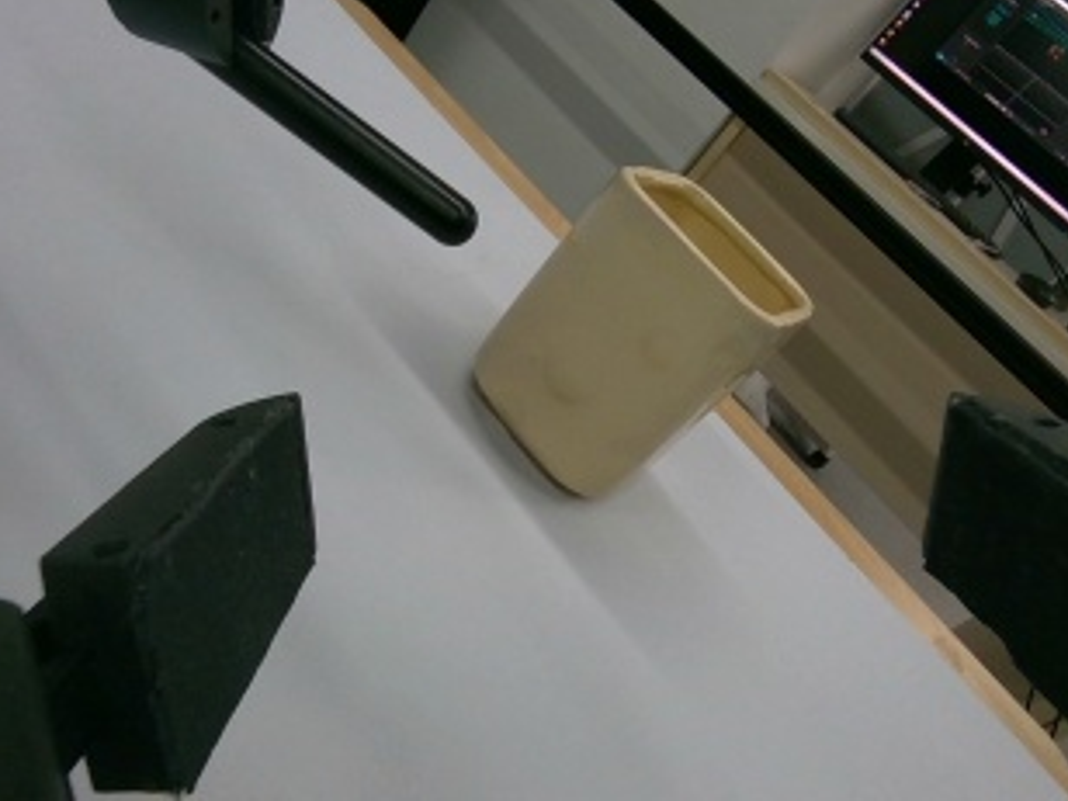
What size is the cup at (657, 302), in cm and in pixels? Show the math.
Actual size ≈ 13.2 cm
Edge pixels: (516, 443), (737, 223)
Size in the image = √((737 - 516)² + (443 - 223)²) = 312 px
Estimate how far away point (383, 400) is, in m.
0.28
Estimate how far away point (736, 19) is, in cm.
134.1
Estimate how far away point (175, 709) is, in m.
0.07
